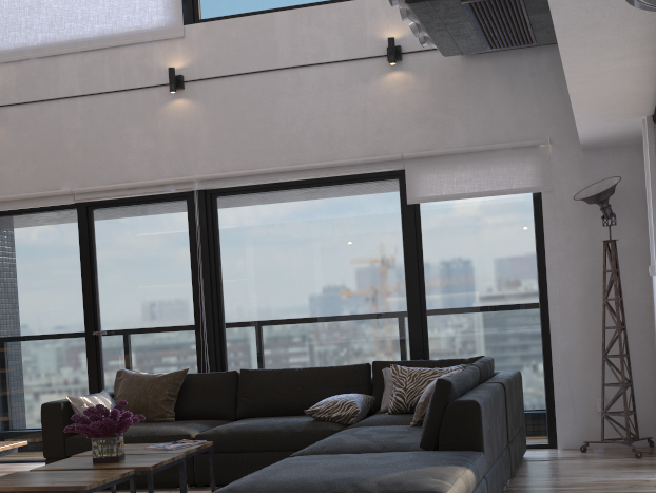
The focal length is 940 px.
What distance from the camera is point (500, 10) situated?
4625 mm

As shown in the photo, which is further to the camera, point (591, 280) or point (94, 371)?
point (94, 371)

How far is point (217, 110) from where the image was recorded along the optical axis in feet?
23.7

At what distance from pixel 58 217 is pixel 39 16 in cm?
159

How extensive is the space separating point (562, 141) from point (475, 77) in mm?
773

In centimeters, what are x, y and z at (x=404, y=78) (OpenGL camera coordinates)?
(55, 120, -680)

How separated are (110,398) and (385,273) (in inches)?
83.6

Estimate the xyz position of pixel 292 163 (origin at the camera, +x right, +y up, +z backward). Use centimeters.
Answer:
(-26, 61, -702)

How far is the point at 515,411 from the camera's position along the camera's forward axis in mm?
5632

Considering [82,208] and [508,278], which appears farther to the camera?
[82,208]

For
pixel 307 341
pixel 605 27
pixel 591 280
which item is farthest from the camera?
pixel 307 341

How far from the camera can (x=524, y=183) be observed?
6.49 m

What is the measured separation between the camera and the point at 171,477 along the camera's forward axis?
585cm

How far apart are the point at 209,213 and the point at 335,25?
1.69 metres

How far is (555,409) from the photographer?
634 cm

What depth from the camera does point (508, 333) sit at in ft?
21.5

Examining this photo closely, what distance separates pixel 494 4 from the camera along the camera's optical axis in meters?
4.54

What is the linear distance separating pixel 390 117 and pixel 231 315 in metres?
1.91

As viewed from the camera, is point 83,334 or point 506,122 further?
point 83,334

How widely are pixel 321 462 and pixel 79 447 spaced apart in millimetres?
2530

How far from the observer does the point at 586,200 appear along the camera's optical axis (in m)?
6.00

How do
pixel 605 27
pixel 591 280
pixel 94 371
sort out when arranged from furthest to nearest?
pixel 94 371
pixel 591 280
pixel 605 27

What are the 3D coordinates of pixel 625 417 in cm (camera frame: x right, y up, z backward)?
(192, -110, -586)
